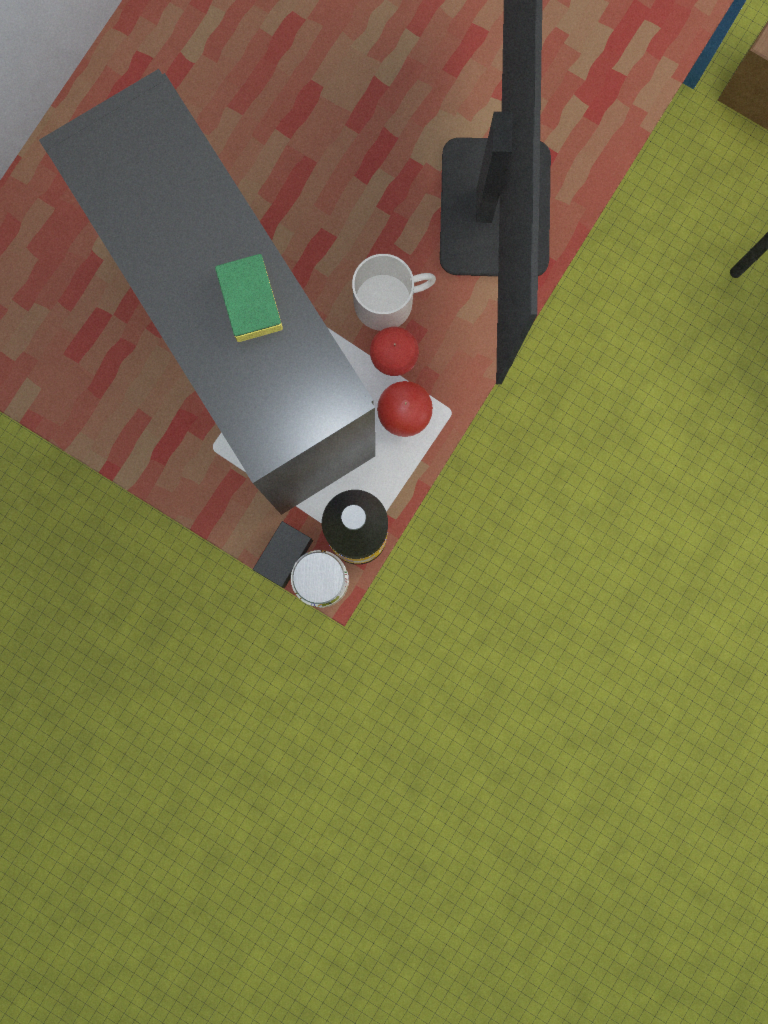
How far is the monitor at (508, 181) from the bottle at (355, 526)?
Around 53 centimeters.
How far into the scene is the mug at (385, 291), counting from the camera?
Around 178 centimeters.
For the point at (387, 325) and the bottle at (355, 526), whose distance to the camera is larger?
The more distant is the point at (387, 325).
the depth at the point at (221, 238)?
I'd estimate 138 centimeters.
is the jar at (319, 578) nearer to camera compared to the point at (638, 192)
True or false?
true
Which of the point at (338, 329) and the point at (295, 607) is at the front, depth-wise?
That would be the point at (338, 329).
